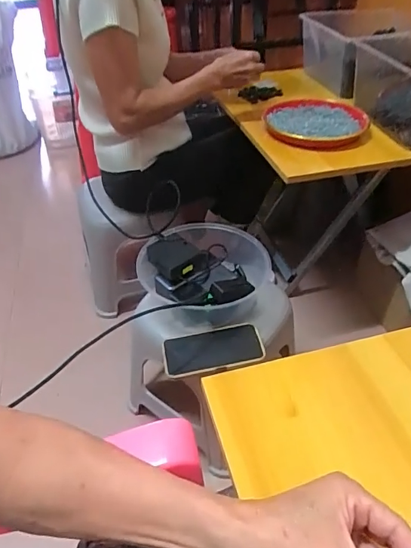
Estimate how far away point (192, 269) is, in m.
0.767
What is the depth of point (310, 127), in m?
0.928
